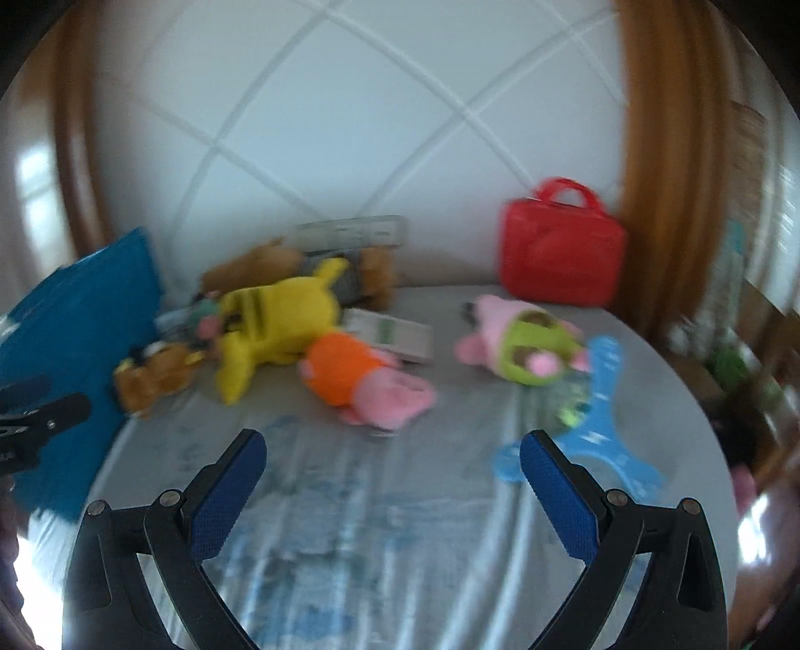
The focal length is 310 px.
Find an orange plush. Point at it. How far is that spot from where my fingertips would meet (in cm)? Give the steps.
Where the fingertips would meet: pixel (397, 424), depth ≈ 12.9 cm
Orange plush: pixel (345, 375), depth ≈ 43.1 cm
Forward = object depth - fingertip depth = 43.1 - 12.9 = 30.2 cm
Right of the fingertips ≈ -7.1 cm
Down from the fingertips ≈ 1.4 cm
Distance = √(forward² + right² + down²) = √(30.2² + (-7.1)² + 1.4²) = 31.1 cm
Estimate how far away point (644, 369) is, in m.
0.48
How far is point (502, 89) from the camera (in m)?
0.51
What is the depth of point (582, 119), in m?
0.53
